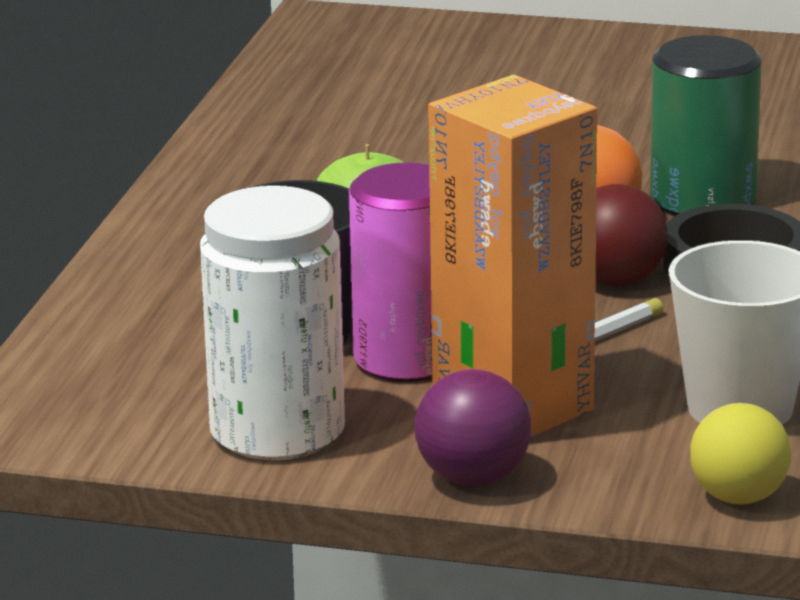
- Which sits in front relative to the camera, the can near [704, 123] or the ball near [740, 453]?
- The ball.
- Which is the far one, the point at [239, 191] or the point at [146, 203]?
- The point at [146, 203].
- Work out how far the point at [155, 598] is from the camera's viewpoint. A rough figure will do.
- 2.8 m.
- The point at [305, 70] or the point at [139, 421]: which one is nearer the camera?
- The point at [139, 421].
- Compute the depth of the point at [269, 363] in camera coordinates. A rough figure will do.
- 1.7 m.
- How much distance separates the camera from the point at [169, 199]? A rough figure will do.
- 2.0 m.
- What's the spatial distance between the point at [239, 191] and the point at [305, 70]? A rough figure will do.
- 0.6 m.
- How far apart, point to point, are the can near [704, 123] and the ball near [740, 453]? A rough figure will do.
- 0.4 m.
